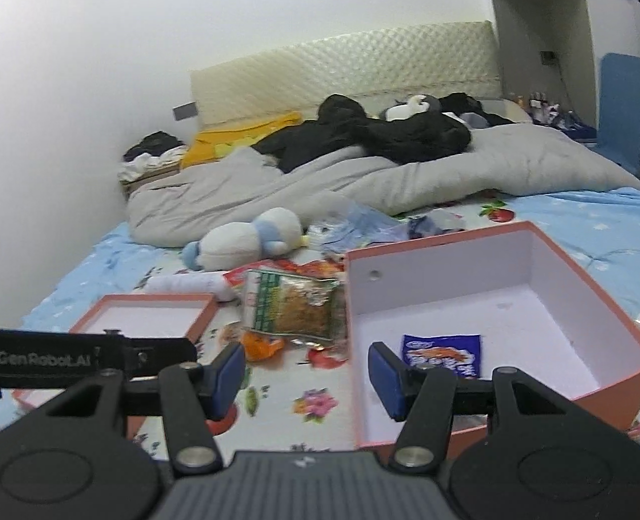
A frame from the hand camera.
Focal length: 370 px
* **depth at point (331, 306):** 0.57 m
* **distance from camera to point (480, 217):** 0.80 m
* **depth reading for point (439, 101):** 1.59 m
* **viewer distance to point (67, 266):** 1.54 m
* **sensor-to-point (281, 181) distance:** 1.00 m
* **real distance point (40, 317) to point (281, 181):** 0.78 m
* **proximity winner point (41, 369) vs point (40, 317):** point (41, 369)
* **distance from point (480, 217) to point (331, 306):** 0.45 m
